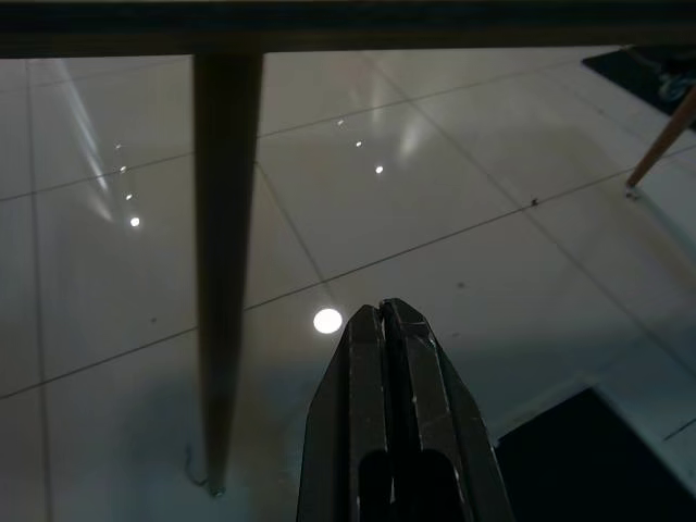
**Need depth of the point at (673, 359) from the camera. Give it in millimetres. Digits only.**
903

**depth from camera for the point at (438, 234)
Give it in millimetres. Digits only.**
1085

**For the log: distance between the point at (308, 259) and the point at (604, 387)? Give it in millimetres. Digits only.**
655

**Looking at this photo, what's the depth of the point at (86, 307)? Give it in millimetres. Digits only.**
901

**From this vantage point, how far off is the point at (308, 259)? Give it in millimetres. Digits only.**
1009

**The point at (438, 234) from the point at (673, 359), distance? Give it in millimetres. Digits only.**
545

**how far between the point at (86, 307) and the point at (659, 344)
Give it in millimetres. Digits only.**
1178

